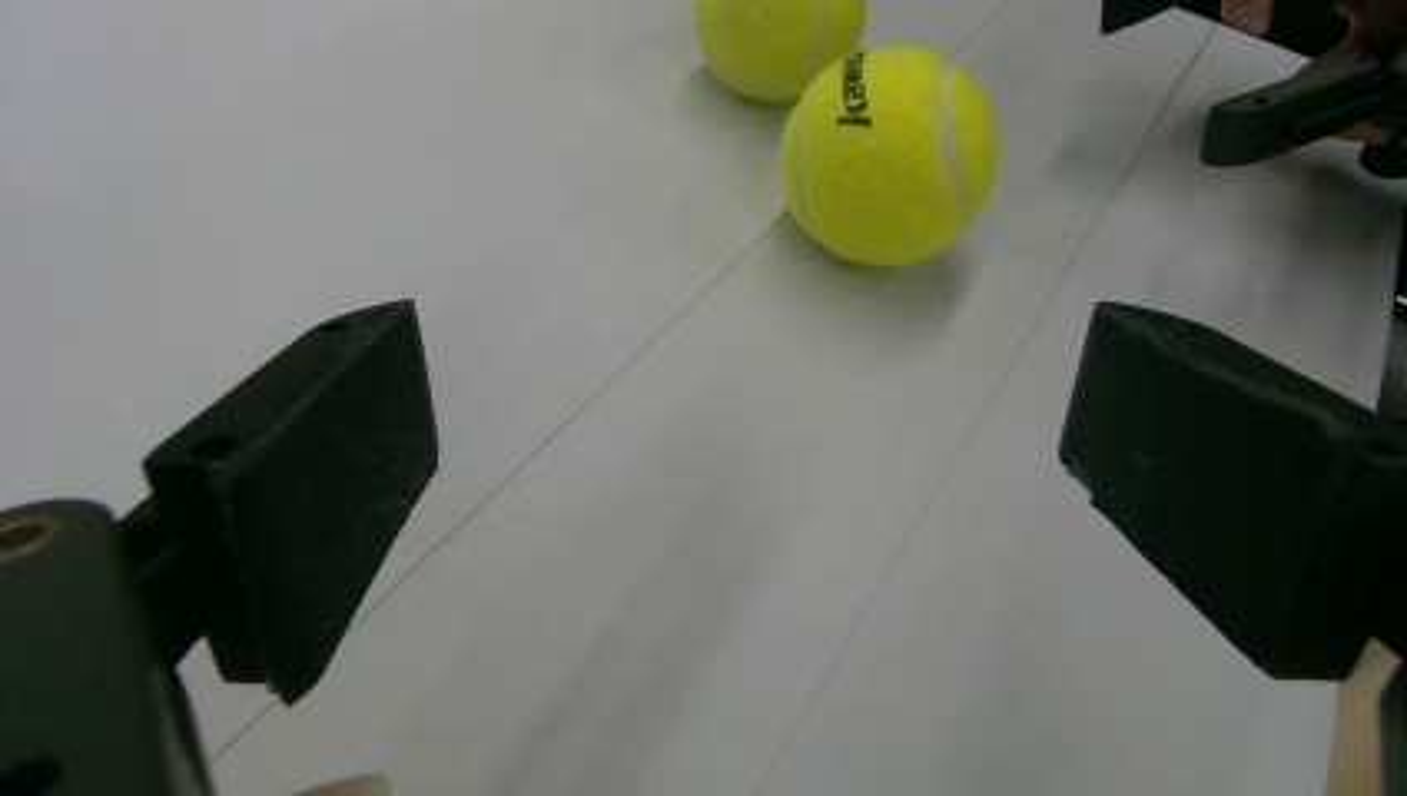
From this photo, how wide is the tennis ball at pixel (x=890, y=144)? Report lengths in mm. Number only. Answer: 63
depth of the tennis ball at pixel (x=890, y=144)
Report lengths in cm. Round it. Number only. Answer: 20
